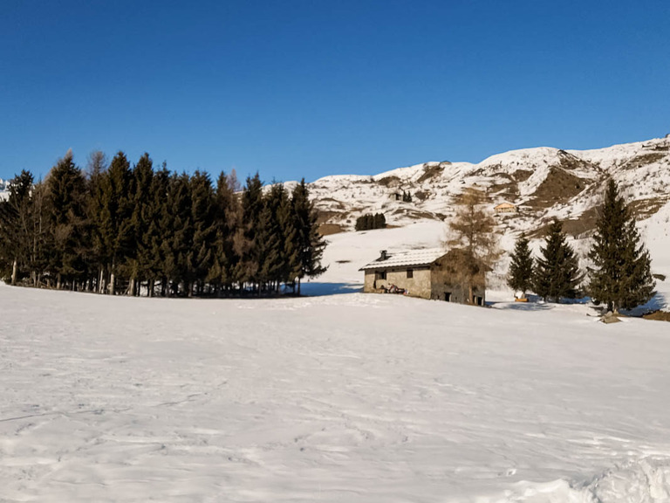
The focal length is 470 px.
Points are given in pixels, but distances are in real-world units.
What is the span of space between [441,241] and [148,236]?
25.2 m

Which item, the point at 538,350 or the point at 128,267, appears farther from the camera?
the point at 128,267

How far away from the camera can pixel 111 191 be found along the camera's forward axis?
3928cm

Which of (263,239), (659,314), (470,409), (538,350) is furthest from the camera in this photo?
(263,239)

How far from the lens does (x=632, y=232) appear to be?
36.8 meters

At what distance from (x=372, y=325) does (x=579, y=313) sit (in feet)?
78.6

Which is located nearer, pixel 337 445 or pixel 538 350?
pixel 337 445

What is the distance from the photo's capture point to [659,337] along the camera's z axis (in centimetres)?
2391

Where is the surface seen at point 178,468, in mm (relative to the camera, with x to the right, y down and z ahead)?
(-1726, 2390, 5172)

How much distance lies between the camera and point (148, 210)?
39.9 m

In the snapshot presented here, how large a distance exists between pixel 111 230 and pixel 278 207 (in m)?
16.5

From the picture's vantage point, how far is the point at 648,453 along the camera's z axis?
655cm

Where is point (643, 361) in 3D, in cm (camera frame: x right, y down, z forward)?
(1105, 396, 1681)

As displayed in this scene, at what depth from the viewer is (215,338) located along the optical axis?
17141 millimetres

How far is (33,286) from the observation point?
39281mm

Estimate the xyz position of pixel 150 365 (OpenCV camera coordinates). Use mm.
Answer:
(-4514, 2785, 11477)

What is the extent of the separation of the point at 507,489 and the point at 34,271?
146 feet

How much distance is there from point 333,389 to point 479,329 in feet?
54.2

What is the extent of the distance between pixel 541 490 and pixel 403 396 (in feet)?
17.8

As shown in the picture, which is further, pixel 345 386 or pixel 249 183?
pixel 249 183

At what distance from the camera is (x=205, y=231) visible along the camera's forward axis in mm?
41312

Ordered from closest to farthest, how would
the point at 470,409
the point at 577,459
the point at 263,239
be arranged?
the point at 577,459 < the point at 470,409 < the point at 263,239

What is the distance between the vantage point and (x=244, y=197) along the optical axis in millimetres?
46906
